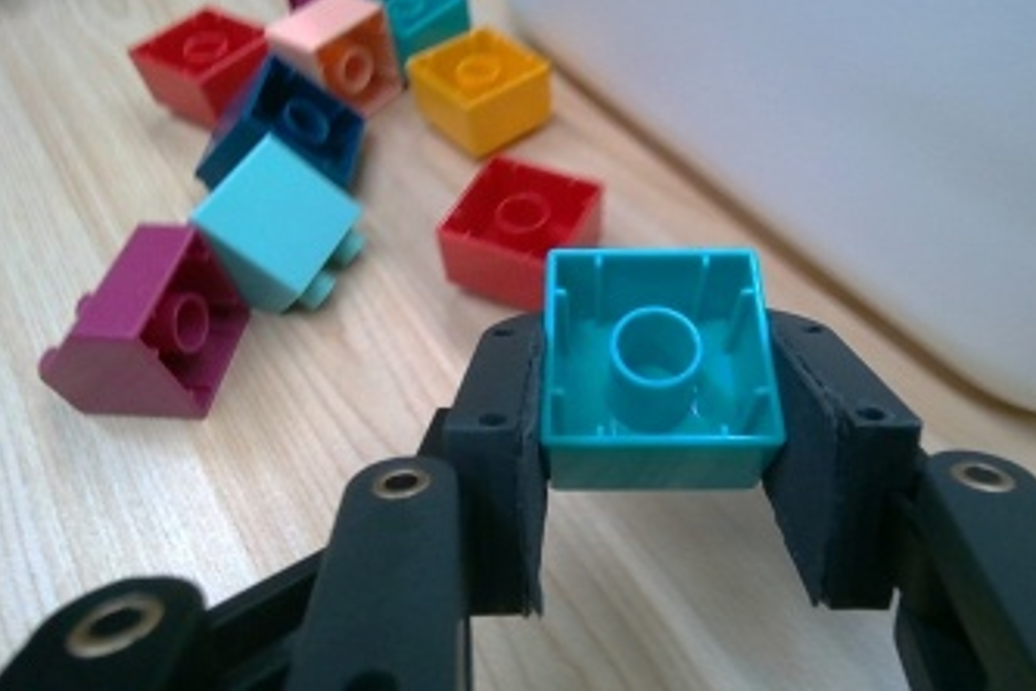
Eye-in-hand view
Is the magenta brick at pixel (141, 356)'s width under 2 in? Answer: Yep
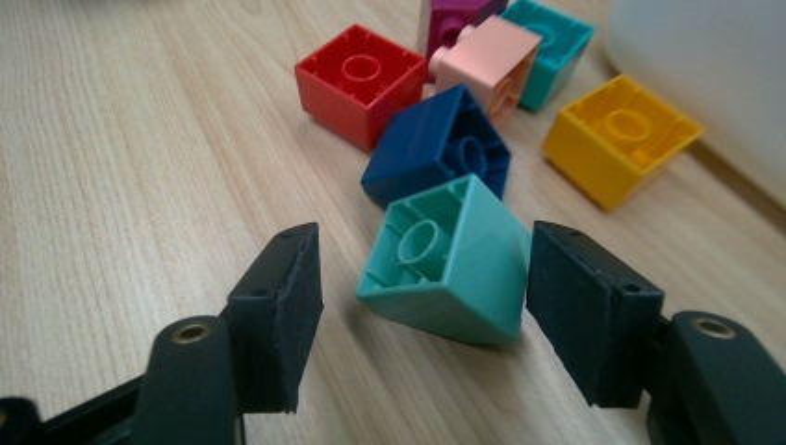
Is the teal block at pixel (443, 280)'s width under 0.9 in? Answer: Nope
